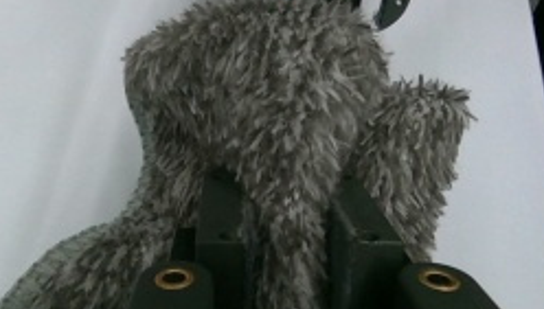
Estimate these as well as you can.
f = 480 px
Q: Looking at this photo, is point <516, 200> farther from the camera than point <115, 305>?
A: Yes.
Q: Looking at this photo, is point <71, 136> farther from the camera than the fuzzy grey sock at <286, 115>?
A: Yes.
Q: Looking at this photo, is point <64, 119> farther from the camera than point <439, 14>?
A: No.
Q: Looking at this photo, is point <84, 119> farther from the camera than point <277, 290>?
A: Yes.
